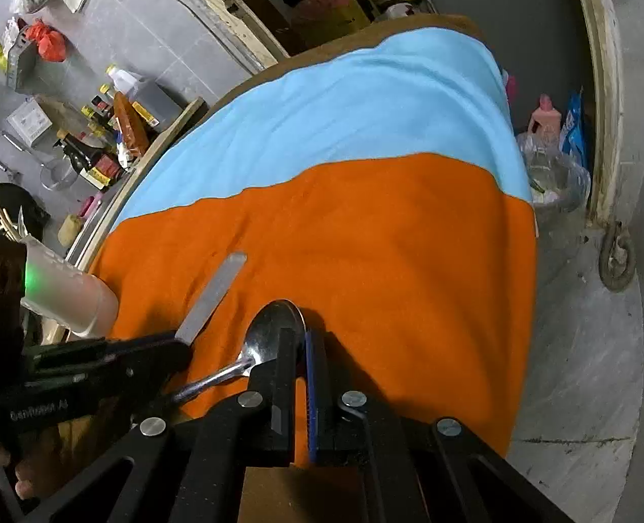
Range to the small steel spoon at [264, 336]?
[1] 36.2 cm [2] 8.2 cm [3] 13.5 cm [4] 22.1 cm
3
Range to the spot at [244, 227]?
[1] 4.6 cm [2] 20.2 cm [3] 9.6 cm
2
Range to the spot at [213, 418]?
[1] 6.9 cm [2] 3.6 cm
1
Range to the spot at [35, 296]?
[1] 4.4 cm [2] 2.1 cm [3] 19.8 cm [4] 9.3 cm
3
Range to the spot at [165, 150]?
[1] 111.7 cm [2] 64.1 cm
2
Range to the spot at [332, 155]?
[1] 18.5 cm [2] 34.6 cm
1
